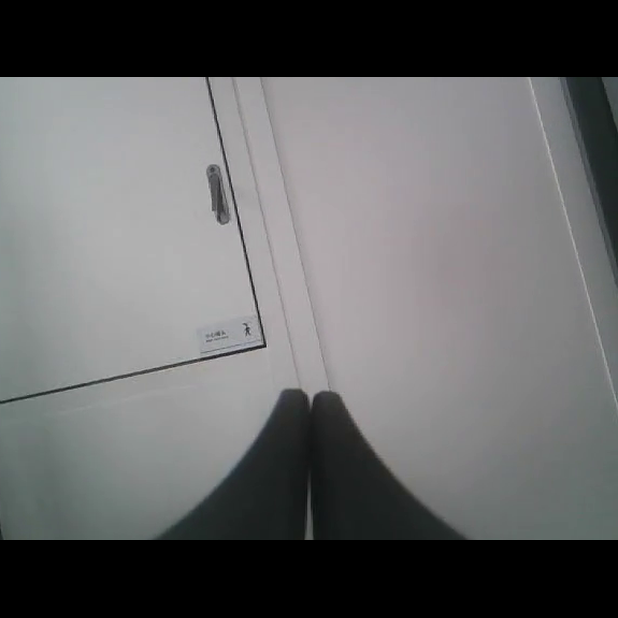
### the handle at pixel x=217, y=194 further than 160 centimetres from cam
No

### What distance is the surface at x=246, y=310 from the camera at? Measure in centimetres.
120.3 centimetres

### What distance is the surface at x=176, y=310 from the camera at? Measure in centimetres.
122.8 centimetres

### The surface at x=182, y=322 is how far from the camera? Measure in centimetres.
122.9 centimetres

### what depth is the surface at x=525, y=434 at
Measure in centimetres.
113.4 centimetres

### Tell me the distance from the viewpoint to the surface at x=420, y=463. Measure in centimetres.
116.8 centimetres

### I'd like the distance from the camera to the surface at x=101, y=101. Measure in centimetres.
122.0 centimetres

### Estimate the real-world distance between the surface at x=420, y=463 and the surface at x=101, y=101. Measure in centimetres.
109.2 centimetres

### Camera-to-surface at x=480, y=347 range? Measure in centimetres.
114.5 centimetres

